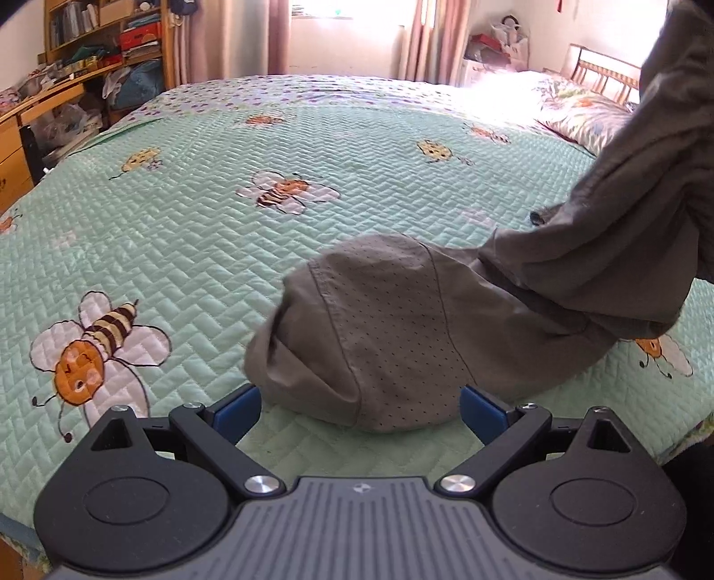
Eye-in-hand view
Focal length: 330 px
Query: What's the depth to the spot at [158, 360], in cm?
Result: 22.1 cm
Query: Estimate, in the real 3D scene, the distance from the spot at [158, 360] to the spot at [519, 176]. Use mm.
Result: 650 mm
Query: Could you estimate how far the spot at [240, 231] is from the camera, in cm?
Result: 34.5 cm
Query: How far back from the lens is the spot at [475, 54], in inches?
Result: 69.3 in
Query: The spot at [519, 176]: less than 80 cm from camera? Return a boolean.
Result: true
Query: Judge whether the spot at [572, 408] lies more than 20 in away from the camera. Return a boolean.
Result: false
